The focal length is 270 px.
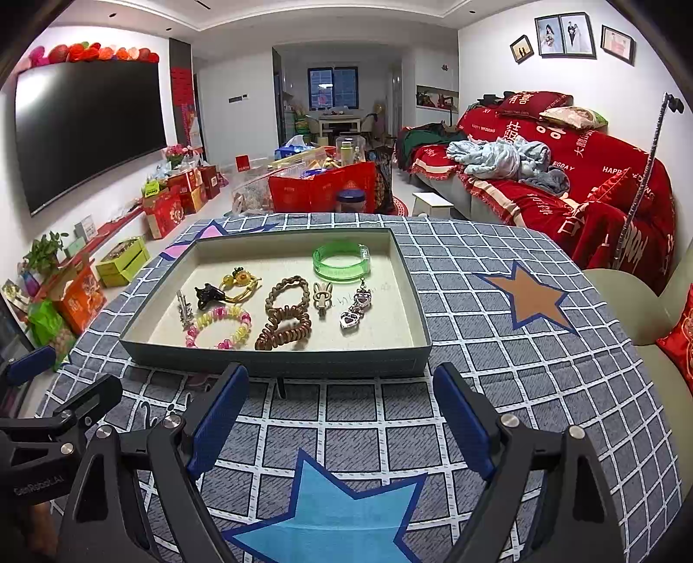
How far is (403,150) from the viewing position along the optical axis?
238.7 cm

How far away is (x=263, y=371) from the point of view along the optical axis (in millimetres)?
206

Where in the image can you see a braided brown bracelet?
(285, 290)

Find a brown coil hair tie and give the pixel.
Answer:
[284,331]

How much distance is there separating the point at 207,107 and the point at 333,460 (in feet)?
17.300

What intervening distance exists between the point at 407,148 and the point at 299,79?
4.279 meters

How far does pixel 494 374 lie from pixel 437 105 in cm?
499.2

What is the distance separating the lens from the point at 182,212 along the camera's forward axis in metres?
2.114

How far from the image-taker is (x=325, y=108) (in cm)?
492.9

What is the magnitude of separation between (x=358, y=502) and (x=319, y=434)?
2.28 inches

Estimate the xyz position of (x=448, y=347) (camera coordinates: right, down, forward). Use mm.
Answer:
(101, 48, 229)

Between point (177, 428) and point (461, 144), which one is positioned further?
point (461, 144)

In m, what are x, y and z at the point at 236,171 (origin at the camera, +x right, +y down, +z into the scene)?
(-0.379, -0.459, 0.853)

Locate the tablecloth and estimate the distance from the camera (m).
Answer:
(519, 368), 0.201 m

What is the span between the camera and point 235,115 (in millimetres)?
3604

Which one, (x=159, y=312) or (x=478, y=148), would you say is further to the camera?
(x=478, y=148)

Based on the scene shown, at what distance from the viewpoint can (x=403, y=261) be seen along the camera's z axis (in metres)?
0.285

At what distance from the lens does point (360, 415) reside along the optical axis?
18.3 centimetres

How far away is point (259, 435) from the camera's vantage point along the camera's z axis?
0.171 meters

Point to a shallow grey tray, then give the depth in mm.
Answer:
(277,361), 197 mm

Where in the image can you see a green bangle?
(341,262)

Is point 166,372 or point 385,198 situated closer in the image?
point 166,372

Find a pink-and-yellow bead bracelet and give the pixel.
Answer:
[218,326]
